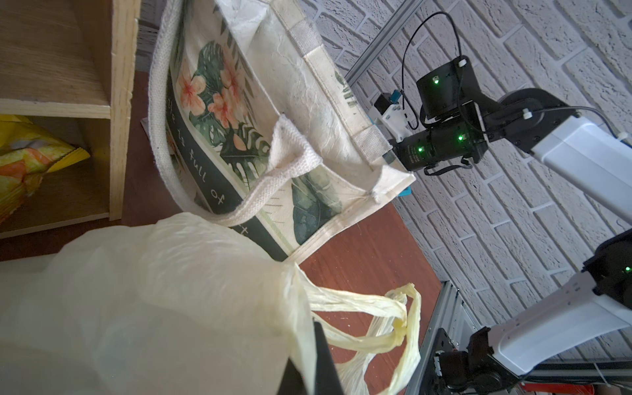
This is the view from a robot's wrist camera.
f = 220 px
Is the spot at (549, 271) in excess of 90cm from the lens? No.
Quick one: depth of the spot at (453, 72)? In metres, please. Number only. 0.31
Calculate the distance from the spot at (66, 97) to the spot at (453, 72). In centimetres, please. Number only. 40
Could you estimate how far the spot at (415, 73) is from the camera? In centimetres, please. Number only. 68
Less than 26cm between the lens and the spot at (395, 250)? No.
